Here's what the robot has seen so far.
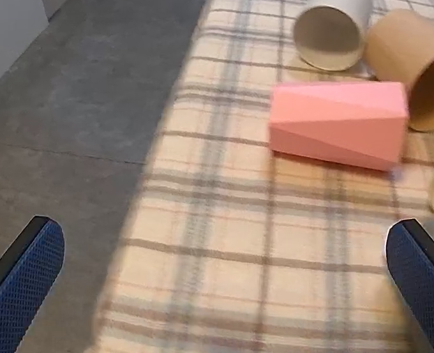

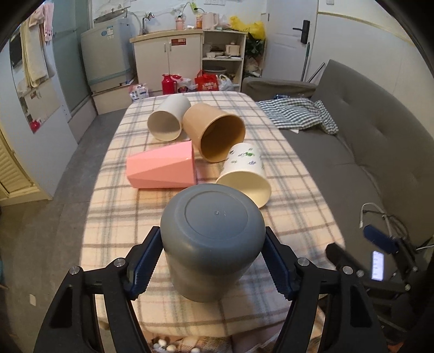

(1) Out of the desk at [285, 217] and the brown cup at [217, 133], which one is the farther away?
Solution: the brown cup
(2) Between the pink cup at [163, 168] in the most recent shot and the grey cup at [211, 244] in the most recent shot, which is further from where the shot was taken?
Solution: the pink cup
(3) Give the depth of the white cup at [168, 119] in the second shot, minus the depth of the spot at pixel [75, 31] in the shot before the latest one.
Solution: -108.4cm
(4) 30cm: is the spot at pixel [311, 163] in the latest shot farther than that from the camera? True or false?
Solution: true
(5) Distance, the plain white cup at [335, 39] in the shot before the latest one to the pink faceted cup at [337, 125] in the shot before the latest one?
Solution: 13.8cm
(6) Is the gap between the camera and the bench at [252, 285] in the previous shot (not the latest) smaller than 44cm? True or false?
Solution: true
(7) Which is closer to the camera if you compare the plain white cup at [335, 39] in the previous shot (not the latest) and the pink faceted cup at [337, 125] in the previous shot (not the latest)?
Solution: the pink faceted cup
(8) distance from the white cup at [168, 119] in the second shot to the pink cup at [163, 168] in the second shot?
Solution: 13.8cm
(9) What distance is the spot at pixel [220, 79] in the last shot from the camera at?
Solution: 152.8cm
